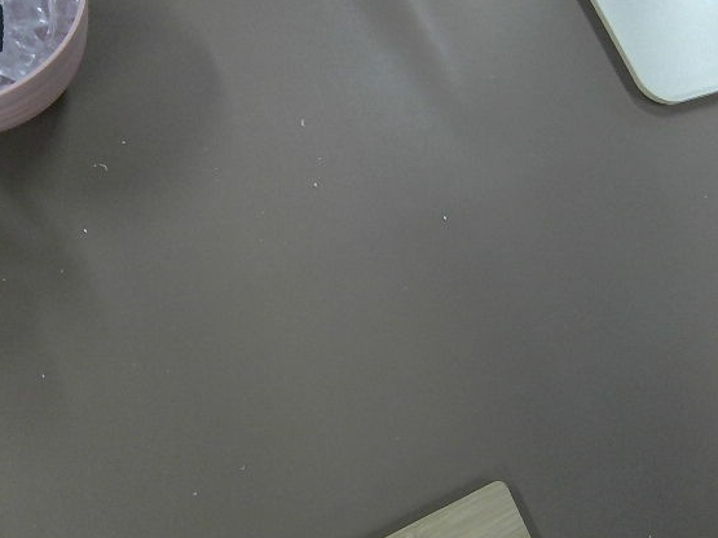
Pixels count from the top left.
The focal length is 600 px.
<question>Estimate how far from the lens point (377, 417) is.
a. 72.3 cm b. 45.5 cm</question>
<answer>b. 45.5 cm</answer>
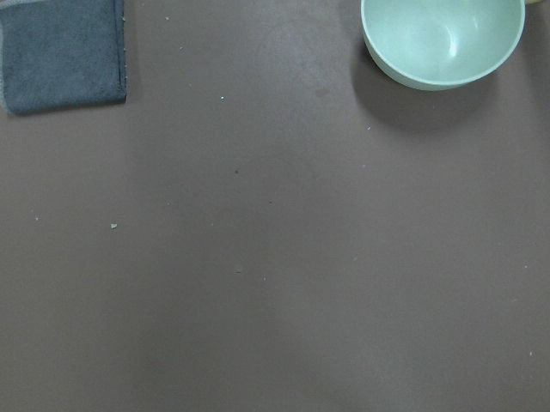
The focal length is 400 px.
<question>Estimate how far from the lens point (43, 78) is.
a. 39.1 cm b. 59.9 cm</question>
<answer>a. 39.1 cm</answer>
